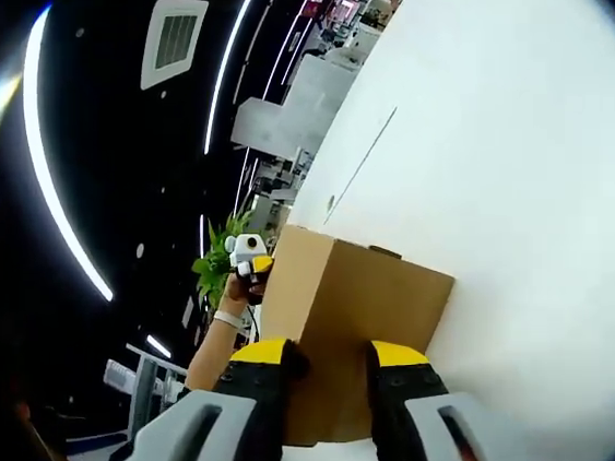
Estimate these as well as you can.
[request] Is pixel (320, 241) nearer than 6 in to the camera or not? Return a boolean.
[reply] True
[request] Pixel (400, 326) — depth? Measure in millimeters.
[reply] The depth is 112 mm.
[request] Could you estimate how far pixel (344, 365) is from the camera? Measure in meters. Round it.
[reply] 0.10 m or so.
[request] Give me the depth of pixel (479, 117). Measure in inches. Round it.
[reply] It's roughly 5 in from the lens.
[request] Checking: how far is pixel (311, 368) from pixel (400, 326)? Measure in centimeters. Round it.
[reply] Approximately 5 cm.
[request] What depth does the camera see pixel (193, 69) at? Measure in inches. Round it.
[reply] It's roughly 101 in from the lens.
